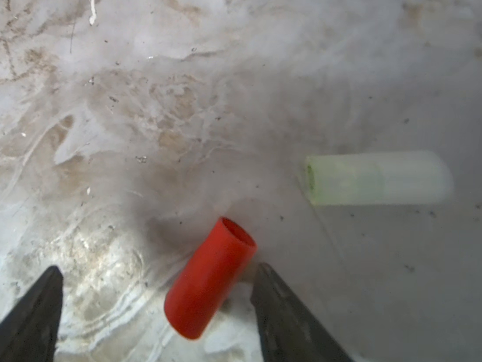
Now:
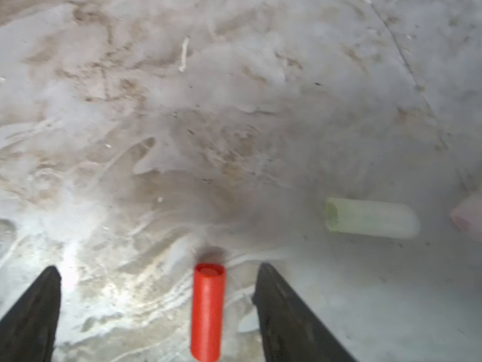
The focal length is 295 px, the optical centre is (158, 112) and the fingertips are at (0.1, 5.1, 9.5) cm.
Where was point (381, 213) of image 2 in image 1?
[387, 169]
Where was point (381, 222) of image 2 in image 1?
[388, 183]
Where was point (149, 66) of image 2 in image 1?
[54, 27]
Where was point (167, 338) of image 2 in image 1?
out of view
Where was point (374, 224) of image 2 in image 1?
[377, 188]
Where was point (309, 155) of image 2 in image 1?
[272, 101]
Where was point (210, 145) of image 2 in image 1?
[139, 111]
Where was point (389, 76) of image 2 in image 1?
out of view
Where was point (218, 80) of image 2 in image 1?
[137, 24]
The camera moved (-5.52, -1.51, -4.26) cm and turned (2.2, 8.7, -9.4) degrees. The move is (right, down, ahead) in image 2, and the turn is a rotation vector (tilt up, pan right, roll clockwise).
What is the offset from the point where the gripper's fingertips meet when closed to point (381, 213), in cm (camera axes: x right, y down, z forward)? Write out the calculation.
In image 1: (387, 169)
Lens distortion: small
Without the rotation = (387, 169) rotated by (-2.2, -8.7, 9.4) degrees = (313, 205)
Shift in x = 313 − 381 = -68 px
Pixels from centre = 313 − 158 = 155 px
Depth = (focal length × move right − pixels from centre × move ahead) ÷ shift = (295 × (-5.52) − 155 × (-4.26)) ÷ (-68) = (-1628.4 − (-660.3)) ÷ (-68) = -968.1 ÷ (-68) = 14.2 cm
Right of the camera ≈ 10.7 cm
Down from the camera ≈ 4.5 cm
From the fingertips = (right, down, depth) − fingertips = (10.7, 4.5, 14.2) − (0.1, 5.1, 9.5) = (10.6, -0.6, 4.7) cm
Would closing now pinch that exact spot? no
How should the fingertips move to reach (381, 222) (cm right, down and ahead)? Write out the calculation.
In image 1: (388, 183)
Lens distortion: small
Without the rotation = (388, 183) rotated by (-2.2, -8.7, 9.4) degrees = (312, 218)
Shift in x = 312 − 381 = -69 px
Pixels from centre = 312 − 158 = 154 px
Depth = (focal length × move right − pixels from centre × move ahead) ÷ shift = (295 × (-5.52) − 154 × (-4.26)) ÷ (-69) = (-1628.4 − (-656.04)) ÷ (-69) = -972.36 ÷ (-69) = 14.1 cm
Right of the camera ≈ 10.7 cm
Down from the camera ≈ 4.9 cm
From the fingertips = (right, down, depth) − fingertips = (10.7, 4.9, 14.1) − (0.1, 5.1, 9.5) = (10.6, -0.2, 4.6) cm
Would closing now pinch that exact spot? no
